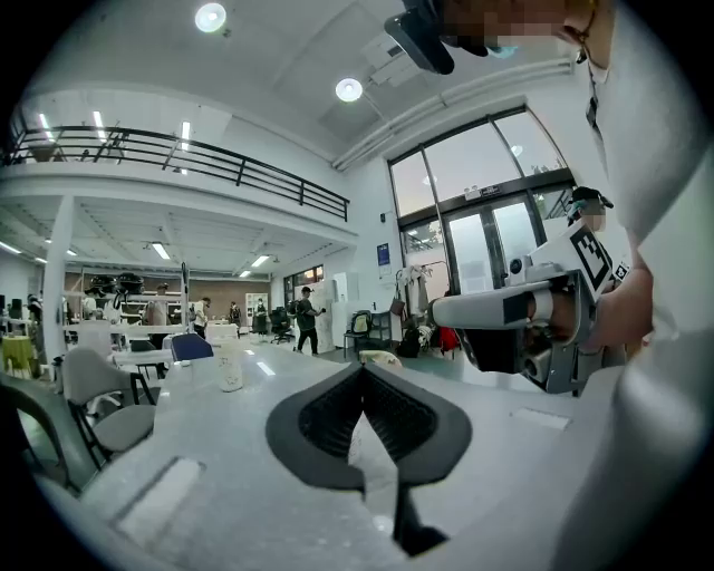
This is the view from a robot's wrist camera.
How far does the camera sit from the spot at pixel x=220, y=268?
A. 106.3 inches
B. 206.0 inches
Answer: B
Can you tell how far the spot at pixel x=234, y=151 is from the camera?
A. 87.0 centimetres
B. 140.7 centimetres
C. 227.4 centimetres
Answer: C
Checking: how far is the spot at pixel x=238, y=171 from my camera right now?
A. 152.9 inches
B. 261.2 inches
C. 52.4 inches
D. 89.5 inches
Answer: D
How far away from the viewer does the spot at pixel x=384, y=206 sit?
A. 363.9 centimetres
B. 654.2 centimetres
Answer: A
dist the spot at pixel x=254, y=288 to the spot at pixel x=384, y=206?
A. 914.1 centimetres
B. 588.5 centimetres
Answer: B
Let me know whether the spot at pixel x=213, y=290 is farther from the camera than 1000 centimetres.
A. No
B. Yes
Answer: A
